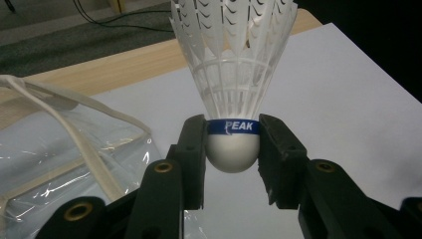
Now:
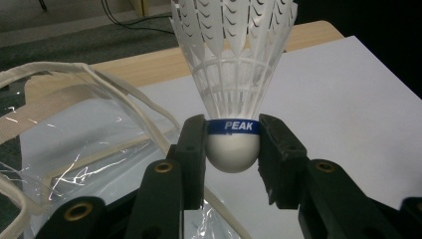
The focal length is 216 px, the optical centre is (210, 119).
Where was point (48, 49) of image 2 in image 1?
[19, 53]
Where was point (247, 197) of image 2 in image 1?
[224, 201]
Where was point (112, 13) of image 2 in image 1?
[87, 11]
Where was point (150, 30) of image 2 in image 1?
[129, 27]
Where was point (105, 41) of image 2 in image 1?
[81, 41]
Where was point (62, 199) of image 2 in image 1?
[19, 222]
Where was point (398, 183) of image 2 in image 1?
[378, 173]
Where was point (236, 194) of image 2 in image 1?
[212, 199]
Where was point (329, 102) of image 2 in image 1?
[308, 93]
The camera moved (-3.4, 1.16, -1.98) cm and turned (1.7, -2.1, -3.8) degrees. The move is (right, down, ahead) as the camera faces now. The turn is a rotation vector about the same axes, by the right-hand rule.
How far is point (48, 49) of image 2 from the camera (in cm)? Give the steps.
Match in image 1: (19, 53)
Lens distortion: small
Without the rotation = (19, 53) rotated by (-1.7, 2.1, 3.8) degrees = (39, 50)
Disparity in x = 39 - 48 = -9 px, too small to triangulate
Estimated depth ≈ 121.5 cm
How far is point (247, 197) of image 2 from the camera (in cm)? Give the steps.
Match in image 1: (224, 201)
Lens distortion: small
Without the rotation = (224, 201) rotated by (-1.7, 2.1, 3.8) degrees = (226, 210)
Disparity in x = 226 - 247 = -21 px
Pixels from centre = 226 - 210 = 16 px
Depth = (focal length · move right - pixels from centre · move ahead) / disparity = (216 · (-3.4) - 16 · (-1.98)) / (-21) = (-734.4 - (-31.68)) / (-21) = -702.72 / (-21) = 33.5 cm
